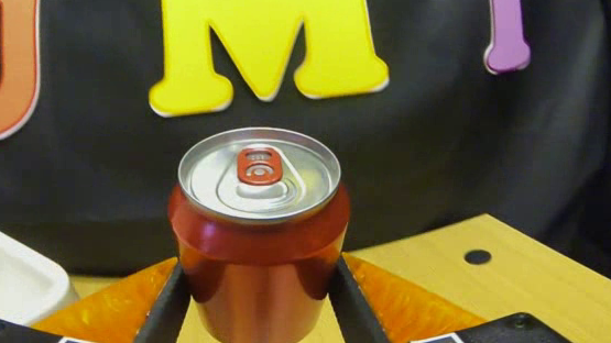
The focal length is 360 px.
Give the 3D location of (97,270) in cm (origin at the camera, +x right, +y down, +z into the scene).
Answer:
(-35.4, 21.6, 52.3)

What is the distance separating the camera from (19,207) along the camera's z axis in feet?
1.353

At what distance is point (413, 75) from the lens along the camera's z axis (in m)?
0.506

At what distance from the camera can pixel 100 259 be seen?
0.507 meters

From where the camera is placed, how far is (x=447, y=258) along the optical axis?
572 mm

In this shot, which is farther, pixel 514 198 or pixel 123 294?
pixel 514 198

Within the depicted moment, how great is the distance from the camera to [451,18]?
49.6 cm

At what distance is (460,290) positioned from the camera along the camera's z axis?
487 mm

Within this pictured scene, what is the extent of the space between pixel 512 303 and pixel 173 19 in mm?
675

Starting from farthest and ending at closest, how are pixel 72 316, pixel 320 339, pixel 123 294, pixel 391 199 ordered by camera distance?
pixel 391 199, pixel 320 339, pixel 123 294, pixel 72 316

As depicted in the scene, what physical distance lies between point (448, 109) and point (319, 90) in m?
0.231

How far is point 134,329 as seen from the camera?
9.1cm

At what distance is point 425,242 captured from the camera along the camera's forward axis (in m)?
0.624

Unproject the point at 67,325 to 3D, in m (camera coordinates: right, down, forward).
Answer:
(-0.072, 0.061, 0.084)

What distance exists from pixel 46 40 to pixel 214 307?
0.474 m

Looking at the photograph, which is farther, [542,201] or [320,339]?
[542,201]

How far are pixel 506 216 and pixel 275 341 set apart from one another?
2.315 feet
